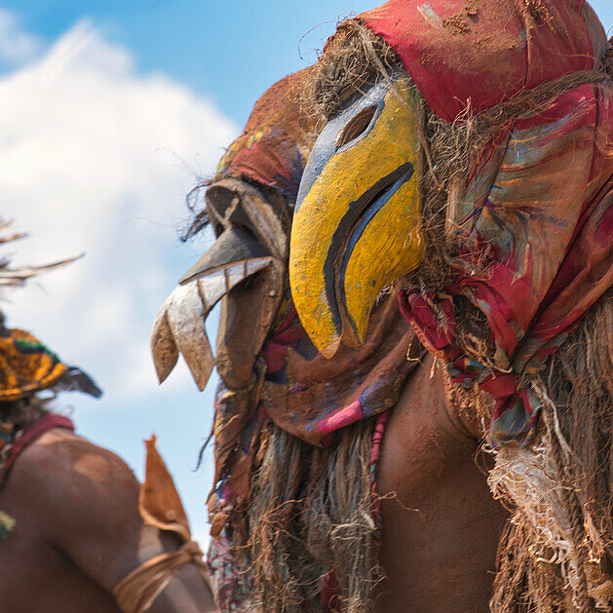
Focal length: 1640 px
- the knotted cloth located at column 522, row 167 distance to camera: 5 feet
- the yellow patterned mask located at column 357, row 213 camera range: 5 feet
